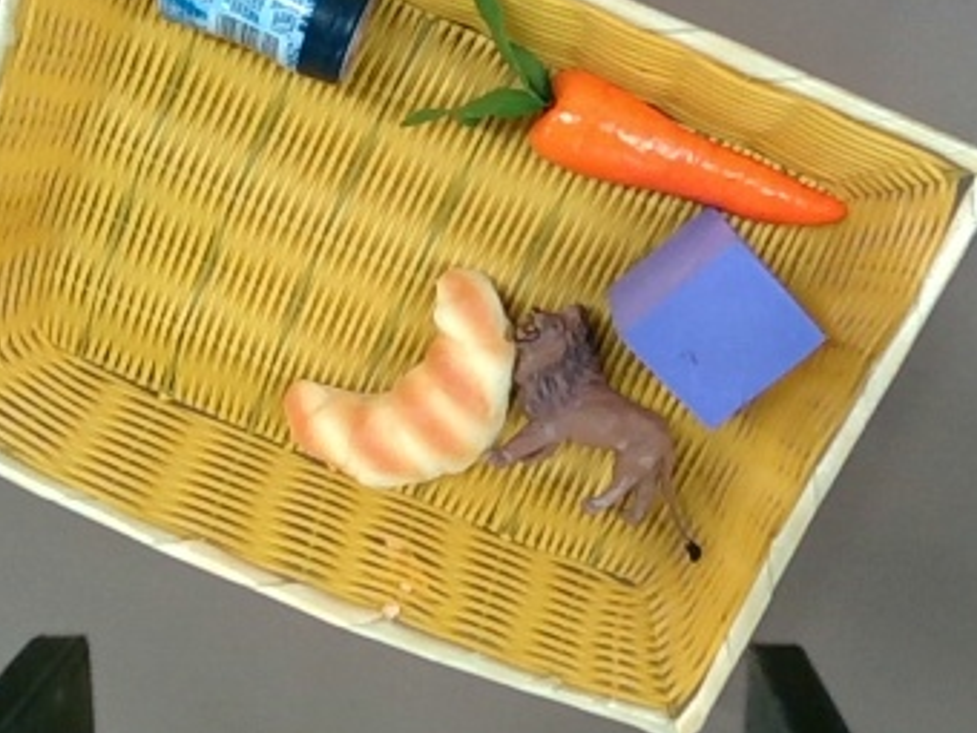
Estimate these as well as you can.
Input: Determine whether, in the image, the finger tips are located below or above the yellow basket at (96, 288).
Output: below
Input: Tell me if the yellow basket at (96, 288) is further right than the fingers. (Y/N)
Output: N
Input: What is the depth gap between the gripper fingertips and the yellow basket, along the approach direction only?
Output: 14.4 inches
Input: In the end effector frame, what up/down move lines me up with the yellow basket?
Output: up by 0.2 inches
